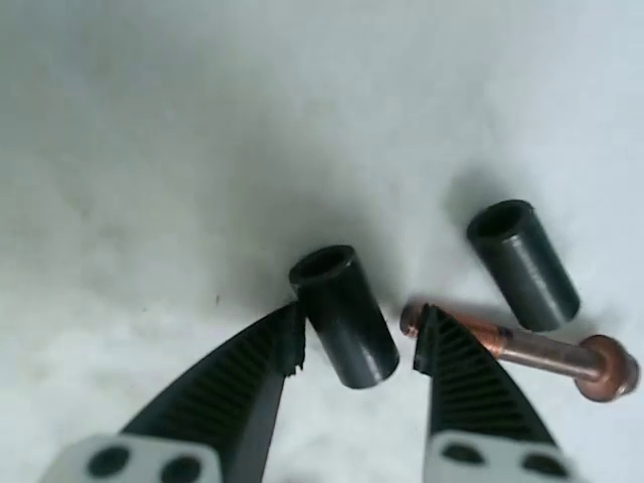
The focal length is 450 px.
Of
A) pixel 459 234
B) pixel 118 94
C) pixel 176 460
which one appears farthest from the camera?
pixel 459 234

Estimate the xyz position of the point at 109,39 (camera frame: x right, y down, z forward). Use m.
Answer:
(-0.044, -0.040, 0.089)

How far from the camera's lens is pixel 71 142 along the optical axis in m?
0.093

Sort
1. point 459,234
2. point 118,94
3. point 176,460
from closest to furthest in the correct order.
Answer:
point 176,460
point 118,94
point 459,234

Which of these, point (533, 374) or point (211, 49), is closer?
point (211, 49)

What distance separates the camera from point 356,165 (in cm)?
10.9

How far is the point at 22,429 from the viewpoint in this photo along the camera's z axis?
0.111 metres

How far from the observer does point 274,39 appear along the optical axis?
96 millimetres

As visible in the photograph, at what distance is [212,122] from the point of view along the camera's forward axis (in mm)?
98

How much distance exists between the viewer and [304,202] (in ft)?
0.357

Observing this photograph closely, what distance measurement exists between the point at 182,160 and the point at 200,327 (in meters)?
0.041

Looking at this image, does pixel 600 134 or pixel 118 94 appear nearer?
pixel 118 94

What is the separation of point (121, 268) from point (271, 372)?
0.042 m

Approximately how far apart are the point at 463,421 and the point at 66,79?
100 millimetres

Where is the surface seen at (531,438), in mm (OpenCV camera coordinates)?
(35, 34, 80)

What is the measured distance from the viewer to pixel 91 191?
3.83 inches

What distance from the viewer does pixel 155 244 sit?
0.104 meters

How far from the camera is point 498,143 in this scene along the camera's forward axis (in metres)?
0.116

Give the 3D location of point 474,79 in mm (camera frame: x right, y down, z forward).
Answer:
(34, -39, 109)

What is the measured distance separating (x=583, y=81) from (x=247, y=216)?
0.299ft

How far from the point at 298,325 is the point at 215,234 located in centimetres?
3.0

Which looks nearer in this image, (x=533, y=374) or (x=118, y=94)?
(x=118, y=94)

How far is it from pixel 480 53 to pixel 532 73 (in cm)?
1.5
